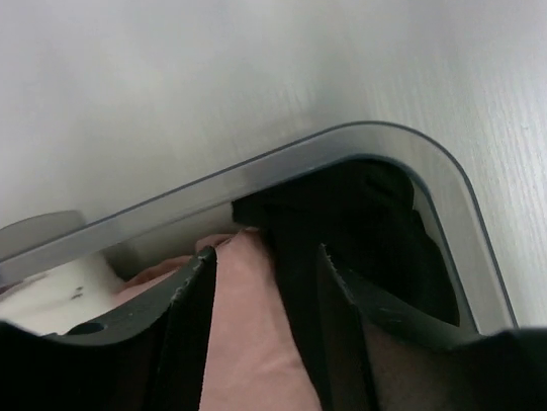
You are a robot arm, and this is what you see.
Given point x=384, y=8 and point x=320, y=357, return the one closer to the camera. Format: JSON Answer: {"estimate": "point x=384, y=8"}
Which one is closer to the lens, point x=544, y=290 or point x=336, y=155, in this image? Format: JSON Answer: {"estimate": "point x=336, y=155"}
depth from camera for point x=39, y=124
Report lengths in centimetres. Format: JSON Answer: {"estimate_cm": 28.0}
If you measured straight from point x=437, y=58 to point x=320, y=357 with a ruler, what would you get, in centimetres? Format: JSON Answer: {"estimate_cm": 18.7}
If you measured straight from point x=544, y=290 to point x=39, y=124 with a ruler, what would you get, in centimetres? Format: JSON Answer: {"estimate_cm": 35.4}
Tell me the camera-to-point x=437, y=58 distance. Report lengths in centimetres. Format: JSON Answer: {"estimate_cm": 21.5}
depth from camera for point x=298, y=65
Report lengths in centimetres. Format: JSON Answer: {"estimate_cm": 23.2}
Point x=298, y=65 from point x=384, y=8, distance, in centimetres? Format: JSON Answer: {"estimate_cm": 5.5}
